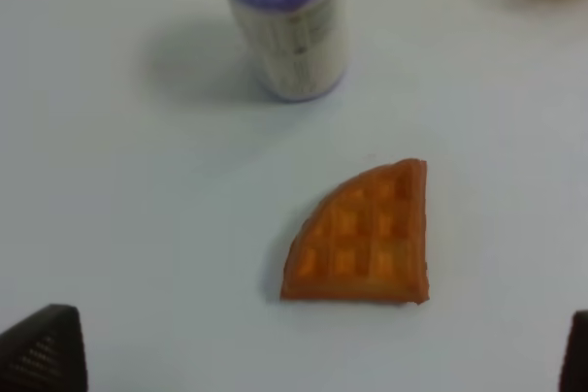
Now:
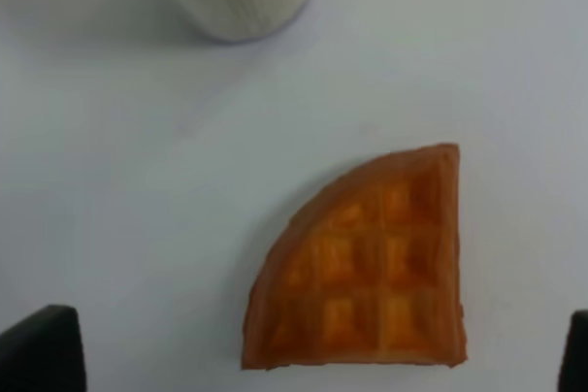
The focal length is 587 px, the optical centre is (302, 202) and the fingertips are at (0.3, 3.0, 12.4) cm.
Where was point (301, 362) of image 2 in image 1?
[318, 289]
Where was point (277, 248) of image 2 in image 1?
[309, 216]
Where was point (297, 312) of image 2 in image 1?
[318, 254]
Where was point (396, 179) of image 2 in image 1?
[385, 175]
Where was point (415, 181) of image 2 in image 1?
[398, 179]
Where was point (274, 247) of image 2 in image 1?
[307, 217]
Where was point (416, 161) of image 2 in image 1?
[398, 166]
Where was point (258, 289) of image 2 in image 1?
[295, 243]
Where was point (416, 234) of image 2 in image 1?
[397, 209]
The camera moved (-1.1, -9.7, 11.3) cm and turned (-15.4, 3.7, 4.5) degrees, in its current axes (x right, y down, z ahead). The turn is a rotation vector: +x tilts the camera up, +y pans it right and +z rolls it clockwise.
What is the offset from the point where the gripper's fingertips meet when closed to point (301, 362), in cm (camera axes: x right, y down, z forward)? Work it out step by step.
Same point in image 1: (318, 289)
Lens distortion: small
Corrected for the turn = (318, 289) rotated by (15.4, -3.7, -4.5) degrees = (280, 130)
Disparity in y = 130 - 362 = -232 px
Pixels from centre = 130 - 202 = -72 px
Depth = (focal length * move down - pixels from centre * move ahead) / disparity = (587 * (-9.7) - (-72) * 11.3) / (-232) = (-5693.9 - (-813.6)) / (-232) = -4880.3 / (-232) = 21.0 cm
Right of the camera = (x - centre x) * depth / focal length = (301 - 302) * 21.0 / 587 = 0.0 cm
Down from the camera = (y - centre y) * depth / focal length = (362 - 202) * 21.0 / 587 = 5.7 cm
Offset = (right, down, depth) - fingertips = (0.0, 5.7, 21.0) - (0.3, 3.0, 12.4) = (-0.3, 2.7, 8.6) cm
Would closing now pinch that exact spot? no
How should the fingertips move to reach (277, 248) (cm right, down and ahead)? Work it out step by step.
Same point in image 1: (309, 216)
Lens distortion: small
Corrected for the turn = (309, 216) rotated by (15.4, -3.7, -4.5) degrees = (265, 56)
Disparity in y = 56 - 248 = -192 px
Pixels from centre = 56 - 202 = -146 px
Depth = (focal length * move down - pixels from centre * move ahead) / disparity = (587 * (-9.7) - (-146) * 11.3) / (-192) = (-5693.9 - (-1649.8)) / (-192) = -4044.1 / (-192) = 21.1 cm
Right of the camera = (x - centre x) * depth / focal length = (277 - 302) * 21.1 / 587 = -0.9 cm
Down from the camera = (y - centre y) * depth / focal length = (248 - 202) * 21.1 / 587 = 1.7 cm
Offset = (right, down, depth) - fingertips = (-0.9, 1.7, 21.1) - (0.3, 3.0, 12.4) = (-1.2, -1.3, 8.7) cm
Would closing now pinch that exact spot? no
